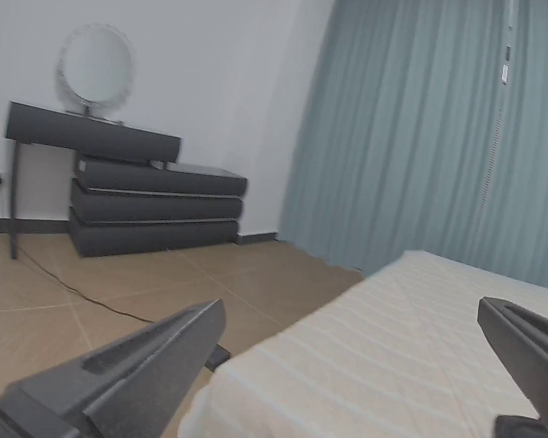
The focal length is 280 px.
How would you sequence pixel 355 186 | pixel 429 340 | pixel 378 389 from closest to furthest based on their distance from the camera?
pixel 378 389 < pixel 429 340 < pixel 355 186

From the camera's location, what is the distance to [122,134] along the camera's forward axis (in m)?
1.52

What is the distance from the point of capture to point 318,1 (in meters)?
2.02

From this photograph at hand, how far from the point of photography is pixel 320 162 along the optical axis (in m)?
2.36

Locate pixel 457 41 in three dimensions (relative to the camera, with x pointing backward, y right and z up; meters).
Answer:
(-1.479, 1.330, 1.328)

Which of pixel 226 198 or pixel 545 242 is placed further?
pixel 226 198

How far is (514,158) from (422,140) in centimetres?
67.9

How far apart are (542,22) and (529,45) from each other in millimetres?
247

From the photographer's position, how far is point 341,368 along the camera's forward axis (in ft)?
1.73

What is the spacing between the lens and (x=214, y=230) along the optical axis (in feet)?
7.16

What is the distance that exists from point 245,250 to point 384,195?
1189 millimetres

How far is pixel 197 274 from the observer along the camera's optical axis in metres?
1.73

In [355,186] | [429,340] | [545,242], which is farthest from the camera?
[355,186]

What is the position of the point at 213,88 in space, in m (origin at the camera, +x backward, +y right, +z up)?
(-2.118, -0.533, 1.028)

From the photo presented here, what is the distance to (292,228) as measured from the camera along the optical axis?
2.60m

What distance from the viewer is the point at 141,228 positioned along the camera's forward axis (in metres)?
1.76

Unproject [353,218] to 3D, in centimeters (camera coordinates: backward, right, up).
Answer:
(-217.8, 63.4, -0.7)

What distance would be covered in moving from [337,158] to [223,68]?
1.22 m

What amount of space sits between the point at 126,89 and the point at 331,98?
5.317 feet

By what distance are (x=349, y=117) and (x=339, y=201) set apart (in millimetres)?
715

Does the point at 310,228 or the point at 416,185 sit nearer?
the point at 416,185

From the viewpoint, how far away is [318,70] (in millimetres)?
2315

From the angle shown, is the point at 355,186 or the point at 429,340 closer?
the point at 429,340
